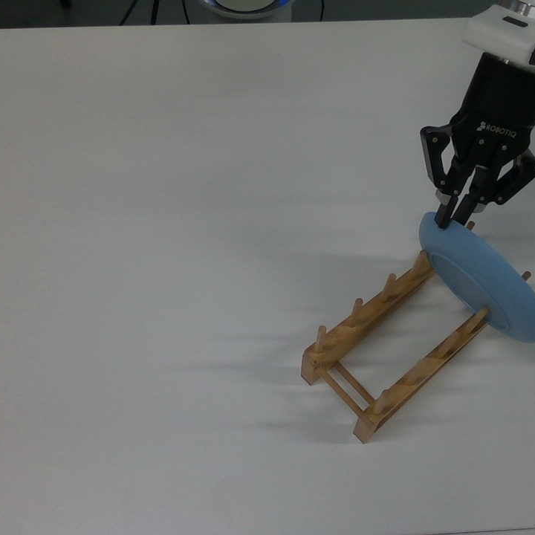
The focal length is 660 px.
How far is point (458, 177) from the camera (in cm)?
67.3
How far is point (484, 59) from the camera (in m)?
0.628
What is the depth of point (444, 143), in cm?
65.6
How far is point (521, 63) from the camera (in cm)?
60.7
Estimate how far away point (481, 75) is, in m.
0.630
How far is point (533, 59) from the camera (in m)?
0.564
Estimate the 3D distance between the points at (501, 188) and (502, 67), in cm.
12.8
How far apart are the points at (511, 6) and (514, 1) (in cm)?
0.4
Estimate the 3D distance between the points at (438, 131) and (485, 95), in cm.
5.7
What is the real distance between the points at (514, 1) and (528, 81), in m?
0.071
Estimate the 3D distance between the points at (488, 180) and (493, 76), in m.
0.105
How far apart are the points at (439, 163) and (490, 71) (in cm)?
9.8
